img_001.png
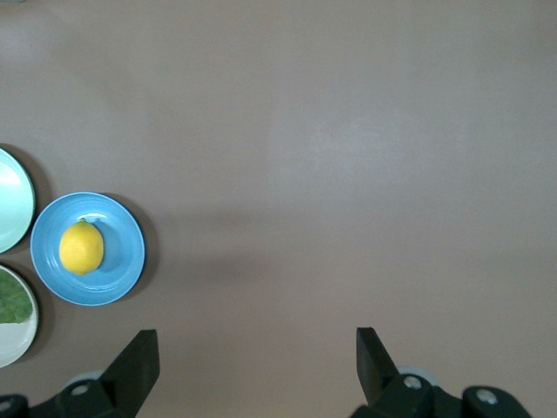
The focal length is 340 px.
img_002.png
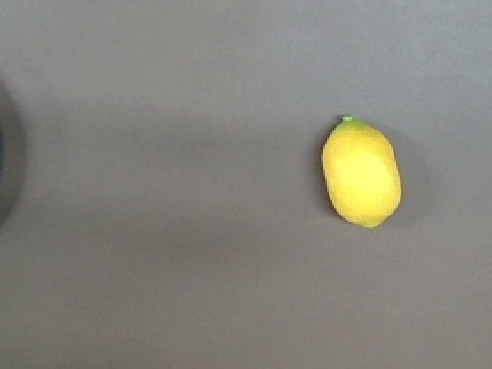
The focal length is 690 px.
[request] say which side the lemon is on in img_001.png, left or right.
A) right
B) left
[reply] B)
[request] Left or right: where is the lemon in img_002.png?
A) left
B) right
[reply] B)
